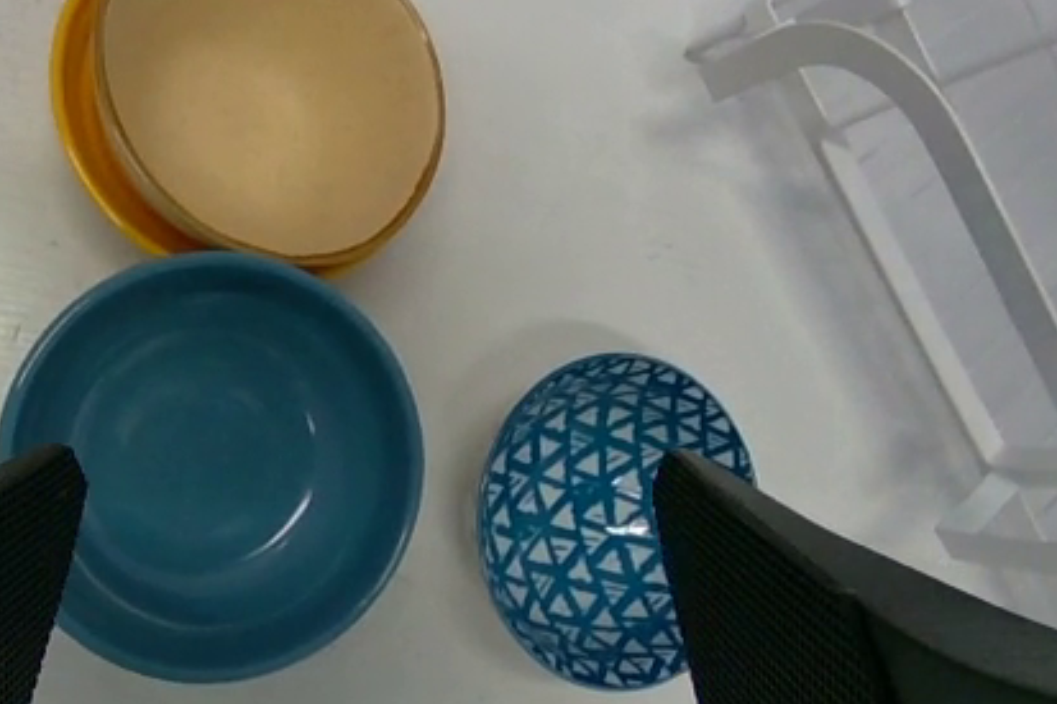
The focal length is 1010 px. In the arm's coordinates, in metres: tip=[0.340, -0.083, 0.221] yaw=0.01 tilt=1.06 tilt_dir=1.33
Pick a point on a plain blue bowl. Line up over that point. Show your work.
Plain blue bowl: at (234, 410)
Going straight down, the gripper lands at: (166, 469)
Offset right in the picture ≈ 0.019 m
Offset up in the picture ≈ 0.019 m
Picture right, in the arm's axes = (cos(yaw), sin(yaw)) = (cos(0.01), sin(0.01)) = (1.000, 0.010)
Picture up, in the arm's axes = (-sin(yaw), cos(yaw)) = (-0.010, 1.000)
Move = offset right · picture right + offset up · picture up = 0.019 · (1.000, 0.010) + 0.019 · (-0.010, 1.000) = (0.019, 0.019) m
Goal = tip + move = (0.340, -0.083) + (0.019, 0.019) = (0.359, -0.064) m
Length of the move = √(0.019² + 0.019²) = 0.027 m
Lined up before the move (within 0.02 m)? 0.027 ≥ 0.02, so no
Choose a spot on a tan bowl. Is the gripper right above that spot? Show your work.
Tan bowl: at (272, 108)
Going straight down, the gripper lands at: (166, 469)
Offset right in the picture ≈ 0.035 m
Offset up in the picture ≈ 0.127 m
Picture right, in the arm's axes = (cos(yaw), sin(yaw)) = (cos(0.01), sin(0.01)) = (1.000, 0.010)
Picture up, in the arm's axes = (-sin(yaw), cos(yaw)) = (-0.010, 1.000)
Move = offset right · picture right + offset up · picture up = 0.035 · (1.000, 0.010) + 0.127 · (-0.010, 1.000) = (0.034, 0.127) m
Goal = tip + move = (0.340, -0.083) + (0.034, 0.127) = (0.374, 0.044) m
Length of the move = √(0.034² + 0.127²) = 0.131 m
Lined up (within 0.02 m)? 0.131 ≥ 0.02, so no
